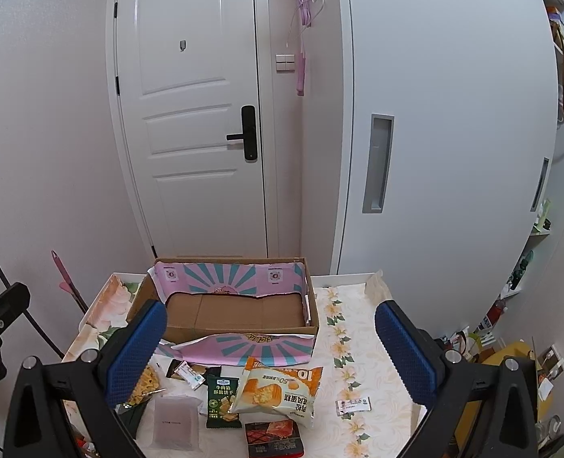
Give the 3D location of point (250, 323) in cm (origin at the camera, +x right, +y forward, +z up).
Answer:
(-6.0, 45.8, -18.6)

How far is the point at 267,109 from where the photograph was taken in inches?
42.48

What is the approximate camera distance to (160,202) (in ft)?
4.29

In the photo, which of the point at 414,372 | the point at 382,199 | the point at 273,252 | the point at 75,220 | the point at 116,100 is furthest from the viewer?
the point at 273,252

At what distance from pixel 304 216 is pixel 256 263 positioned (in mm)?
727

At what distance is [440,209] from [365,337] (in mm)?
334

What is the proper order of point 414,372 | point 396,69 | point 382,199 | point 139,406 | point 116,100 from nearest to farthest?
point 414,372 < point 139,406 < point 396,69 < point 382,199 < point 116,100

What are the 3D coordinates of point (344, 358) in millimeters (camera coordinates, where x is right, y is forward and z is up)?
(115, 388, -230)

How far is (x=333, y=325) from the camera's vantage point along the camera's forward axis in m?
0.46

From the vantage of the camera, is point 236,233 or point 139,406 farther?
point 236,233

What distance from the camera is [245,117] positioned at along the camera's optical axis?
3.561 feet

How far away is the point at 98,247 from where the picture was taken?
3.233 ft

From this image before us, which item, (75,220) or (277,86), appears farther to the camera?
(277,86)

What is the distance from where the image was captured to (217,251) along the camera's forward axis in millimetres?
1497

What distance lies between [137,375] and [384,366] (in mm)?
422

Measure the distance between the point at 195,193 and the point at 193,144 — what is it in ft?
0.92

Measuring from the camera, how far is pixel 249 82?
100.8cm

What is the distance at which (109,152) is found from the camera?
1036 millimetres

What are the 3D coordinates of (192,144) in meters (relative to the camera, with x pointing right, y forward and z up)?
(-0.452, 1.151, 0.435)

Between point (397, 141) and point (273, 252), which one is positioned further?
point (273, 252)

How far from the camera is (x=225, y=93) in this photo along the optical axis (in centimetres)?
103.0

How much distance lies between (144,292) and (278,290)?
272 millimetres

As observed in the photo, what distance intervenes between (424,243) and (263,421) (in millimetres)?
520
